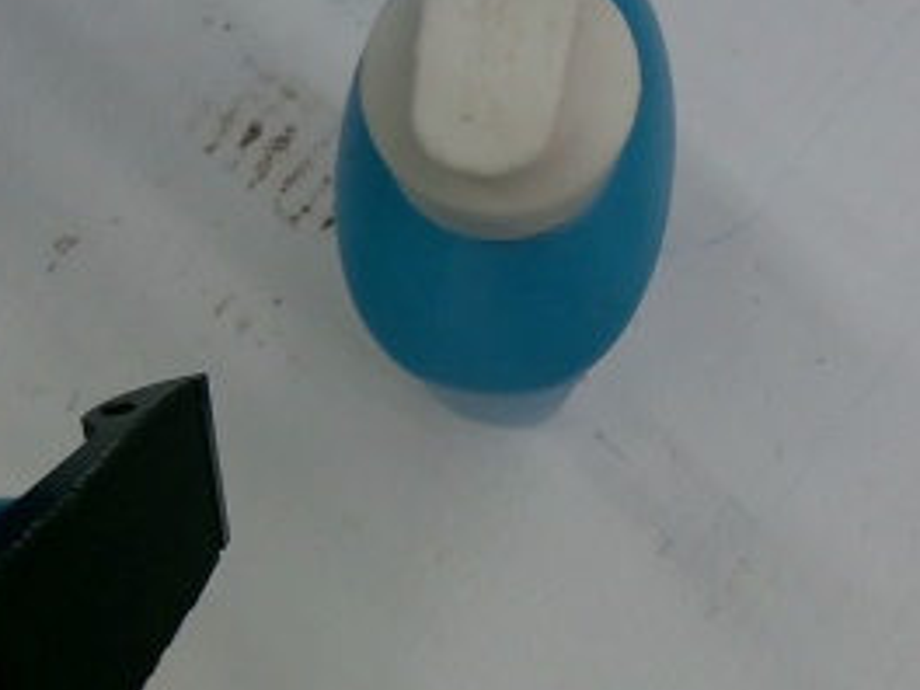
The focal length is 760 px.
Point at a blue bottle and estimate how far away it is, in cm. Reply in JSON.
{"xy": [507, 127], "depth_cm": 7.6}
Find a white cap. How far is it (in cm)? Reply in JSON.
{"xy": [503, 54], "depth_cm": 7.7}
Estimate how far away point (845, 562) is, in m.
0.266
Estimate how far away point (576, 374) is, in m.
0.118
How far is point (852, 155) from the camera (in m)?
0.281
